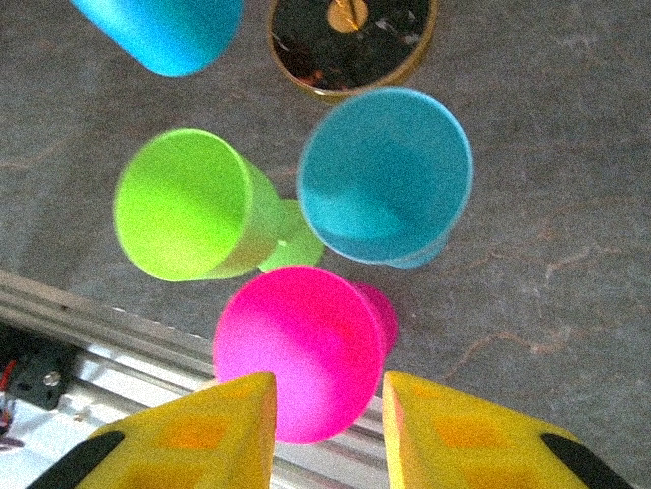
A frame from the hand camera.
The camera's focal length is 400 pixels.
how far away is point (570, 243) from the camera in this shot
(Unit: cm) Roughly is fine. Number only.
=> 31
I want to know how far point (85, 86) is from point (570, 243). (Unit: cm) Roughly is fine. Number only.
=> 52
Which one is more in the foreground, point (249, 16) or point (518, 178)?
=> point (518, 178)
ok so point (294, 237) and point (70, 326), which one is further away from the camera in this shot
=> point (70, 326)
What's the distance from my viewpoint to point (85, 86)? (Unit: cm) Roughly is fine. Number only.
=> 45
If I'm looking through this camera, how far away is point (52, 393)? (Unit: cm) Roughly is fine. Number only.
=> 41
